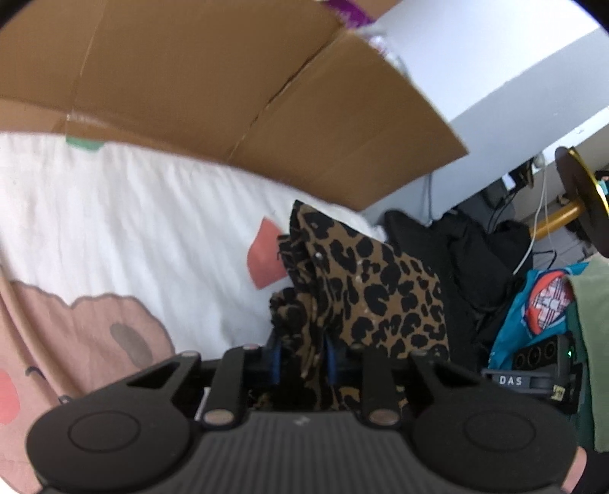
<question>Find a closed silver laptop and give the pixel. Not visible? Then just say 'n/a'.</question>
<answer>n/a</answer>
<question>Tell me the distance between the camera and the point at column 335, row 360. (in m) Use a full sentence.</question>
<answer>The estimated depth of the point at column 335, row 360 from the camera is 0.107 m.</answer>
